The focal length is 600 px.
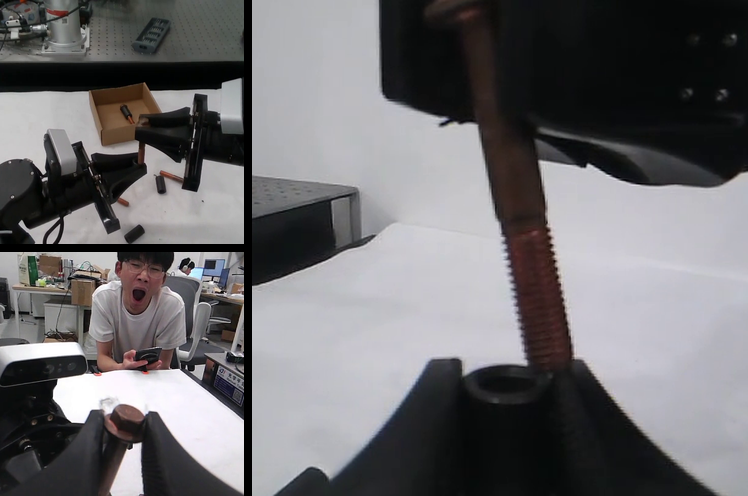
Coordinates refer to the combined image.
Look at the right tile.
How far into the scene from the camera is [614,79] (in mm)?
108

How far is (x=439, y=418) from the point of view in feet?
0.299

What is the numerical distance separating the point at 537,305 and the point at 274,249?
25.85 inches

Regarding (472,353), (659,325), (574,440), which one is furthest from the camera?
(659,325)

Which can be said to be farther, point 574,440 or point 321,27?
point 321,27

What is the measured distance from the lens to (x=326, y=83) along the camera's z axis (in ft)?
2.718

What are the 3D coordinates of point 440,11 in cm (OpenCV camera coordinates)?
(-0.9, -3.8, 9.6)

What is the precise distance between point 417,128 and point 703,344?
470 millimetres

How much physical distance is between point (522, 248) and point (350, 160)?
30.96 inches

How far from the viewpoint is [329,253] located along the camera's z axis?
763mm

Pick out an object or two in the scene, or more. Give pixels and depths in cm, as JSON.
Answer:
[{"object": "copper bolt", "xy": [518, 243], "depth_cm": 10.3}, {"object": "black sleeve", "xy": [505, 451], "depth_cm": 10.2}]

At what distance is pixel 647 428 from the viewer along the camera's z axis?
0.384m

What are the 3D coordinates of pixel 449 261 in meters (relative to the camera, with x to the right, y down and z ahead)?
(-0.060, 0.015, 0.713)

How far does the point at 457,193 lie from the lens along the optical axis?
805 mm

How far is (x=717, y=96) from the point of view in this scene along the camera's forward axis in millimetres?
124

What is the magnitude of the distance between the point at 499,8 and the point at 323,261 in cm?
66.7

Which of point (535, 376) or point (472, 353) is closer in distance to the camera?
point (535, 376)

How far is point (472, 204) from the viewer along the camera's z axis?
80.1 centimetres
